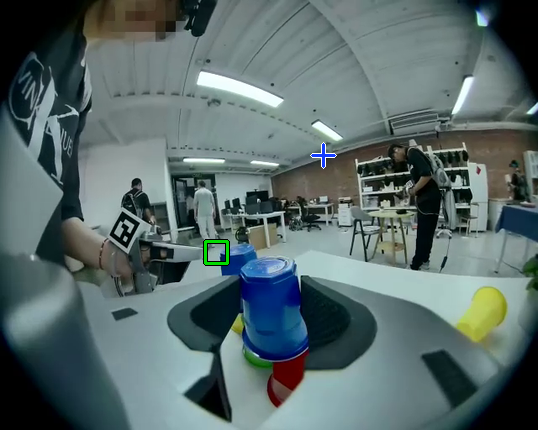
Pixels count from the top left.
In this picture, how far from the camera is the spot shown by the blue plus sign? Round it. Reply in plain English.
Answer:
Maybe 14 ft.
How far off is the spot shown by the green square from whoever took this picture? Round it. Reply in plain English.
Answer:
It's roughly 9 ft from the lens.
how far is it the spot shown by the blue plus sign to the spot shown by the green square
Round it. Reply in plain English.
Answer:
Just about 16 ft.
